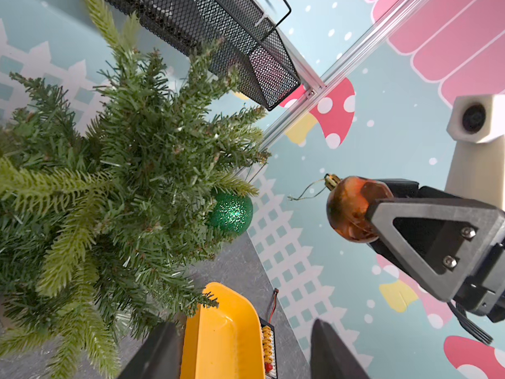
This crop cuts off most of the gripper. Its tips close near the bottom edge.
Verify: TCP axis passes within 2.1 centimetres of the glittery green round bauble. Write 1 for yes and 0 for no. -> 0
